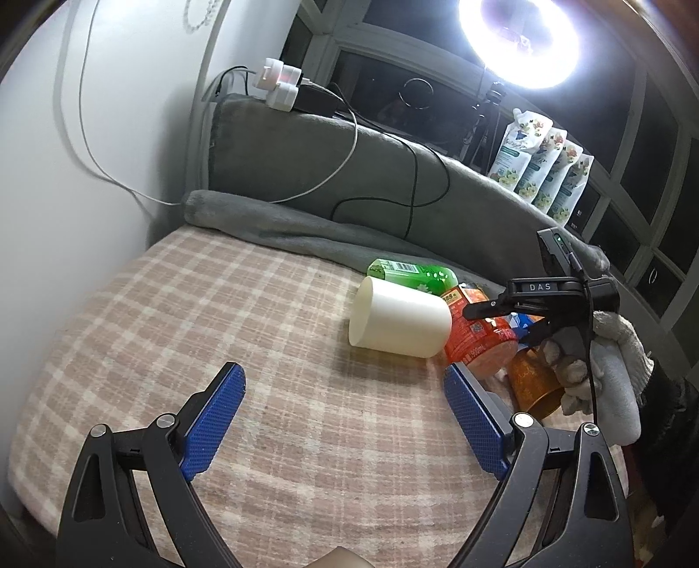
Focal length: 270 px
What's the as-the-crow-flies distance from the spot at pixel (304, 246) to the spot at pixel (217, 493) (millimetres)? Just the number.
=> 320
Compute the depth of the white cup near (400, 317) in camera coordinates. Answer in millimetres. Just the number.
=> 249
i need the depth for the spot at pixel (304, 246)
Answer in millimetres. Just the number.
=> 376
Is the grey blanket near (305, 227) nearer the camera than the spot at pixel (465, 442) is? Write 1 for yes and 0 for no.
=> 0
